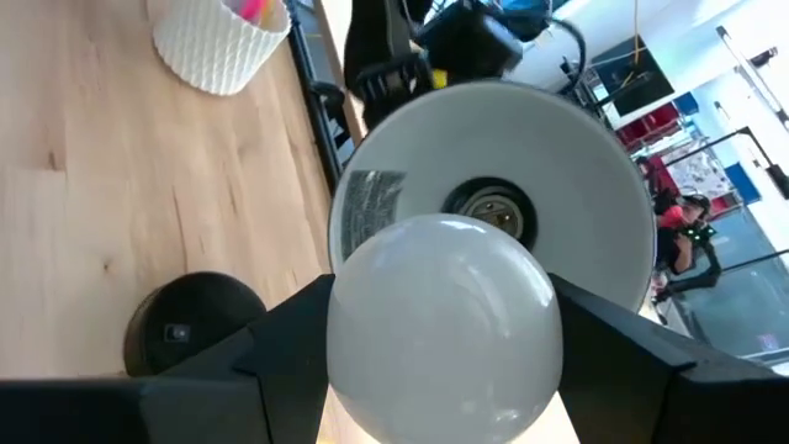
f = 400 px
Would the lamp shade remain out ahead of the end effector after it moves 4.2 centimetres forward? Answer yes or no.
=> yes
Gripper vs the lamp shade in the camera picture: move up or move down to point straight at it? Tell me briefly.
=> In the picture, up.
What's the lateral misalignment of the lightbulb relative to the jaws, in cm? Tell me briefly.
=> Something like 0.3 centimetres left.
Looking at this frame, should the TCP go left to align with the lamp shade? Answer yes or no.
=> no
